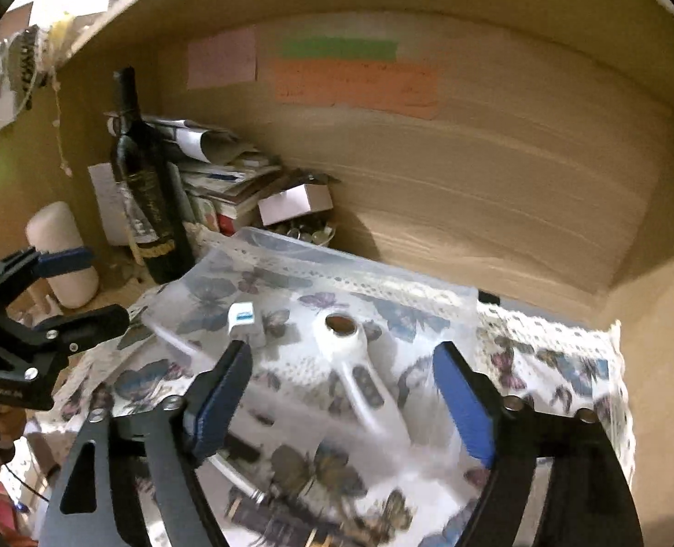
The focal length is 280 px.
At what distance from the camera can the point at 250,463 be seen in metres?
0.181

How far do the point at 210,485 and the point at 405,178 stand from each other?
37.8 cm

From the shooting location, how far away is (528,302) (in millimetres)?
345

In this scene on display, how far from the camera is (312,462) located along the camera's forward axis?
18.7cm

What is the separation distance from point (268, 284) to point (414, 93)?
28.5 cm

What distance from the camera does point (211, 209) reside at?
32.6cm

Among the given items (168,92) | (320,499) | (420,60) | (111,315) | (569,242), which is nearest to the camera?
(111,315)

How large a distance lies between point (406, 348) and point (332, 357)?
0.083 meters

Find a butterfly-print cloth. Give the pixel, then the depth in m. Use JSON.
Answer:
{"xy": [556, 360], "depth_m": 0.250}

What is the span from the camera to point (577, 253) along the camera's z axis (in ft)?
0.891

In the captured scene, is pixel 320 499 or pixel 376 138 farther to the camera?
pixel 376 138

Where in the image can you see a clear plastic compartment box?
(331, 264)

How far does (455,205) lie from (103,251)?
544 mm

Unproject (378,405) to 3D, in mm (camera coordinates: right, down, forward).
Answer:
(33, 106, 209)

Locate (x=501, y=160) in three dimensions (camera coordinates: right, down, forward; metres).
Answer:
(0.185, -0.128, 0.264)

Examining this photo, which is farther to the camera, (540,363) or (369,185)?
(369,185)

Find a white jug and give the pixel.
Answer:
[55,227]

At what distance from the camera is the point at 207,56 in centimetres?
30.7

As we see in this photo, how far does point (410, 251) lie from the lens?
1.261 feet

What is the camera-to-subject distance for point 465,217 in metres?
0.324

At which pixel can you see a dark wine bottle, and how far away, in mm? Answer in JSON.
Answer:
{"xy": [144, 185], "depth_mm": 259}
